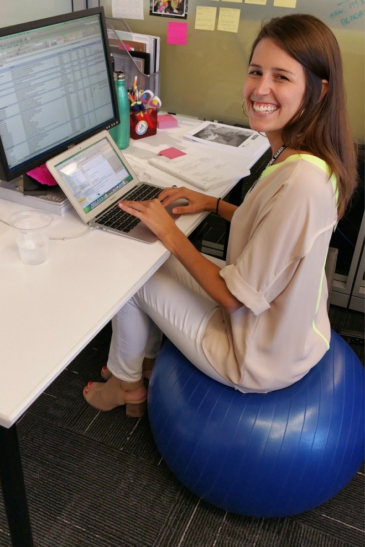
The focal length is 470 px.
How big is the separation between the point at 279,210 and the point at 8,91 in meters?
0.71

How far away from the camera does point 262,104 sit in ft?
3.65

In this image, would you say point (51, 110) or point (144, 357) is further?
point (144, 357)

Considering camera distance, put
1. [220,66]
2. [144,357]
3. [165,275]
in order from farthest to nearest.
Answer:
[220,66] → [144,357] → [165,275]

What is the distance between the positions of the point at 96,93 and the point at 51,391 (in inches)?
41.4

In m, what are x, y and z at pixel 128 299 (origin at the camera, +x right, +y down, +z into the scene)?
(-0.12, 0.06, 1.03)

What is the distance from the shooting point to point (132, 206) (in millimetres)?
1263

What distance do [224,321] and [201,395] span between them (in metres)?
0.20

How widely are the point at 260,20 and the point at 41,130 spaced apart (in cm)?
117

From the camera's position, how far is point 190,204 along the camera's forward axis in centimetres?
139

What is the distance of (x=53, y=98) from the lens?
1.27 meters

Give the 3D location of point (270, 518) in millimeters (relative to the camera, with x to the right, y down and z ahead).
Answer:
(261, 725, 1384)

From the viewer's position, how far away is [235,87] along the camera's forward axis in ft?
6.83

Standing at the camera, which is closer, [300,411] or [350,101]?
[300,411]

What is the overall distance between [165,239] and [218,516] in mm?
838

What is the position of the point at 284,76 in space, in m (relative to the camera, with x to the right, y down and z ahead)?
(0.23, -0.44, 1.05)

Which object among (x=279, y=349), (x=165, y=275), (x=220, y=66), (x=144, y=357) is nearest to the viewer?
(x=279, y=349)

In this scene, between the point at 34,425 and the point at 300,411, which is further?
the point at 34,425

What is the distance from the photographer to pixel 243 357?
115 cm

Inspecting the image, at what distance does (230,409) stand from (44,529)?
644mm

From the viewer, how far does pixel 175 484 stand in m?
1.45

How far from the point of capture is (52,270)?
107 centimetres

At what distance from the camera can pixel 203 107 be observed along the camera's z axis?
85.9 inches
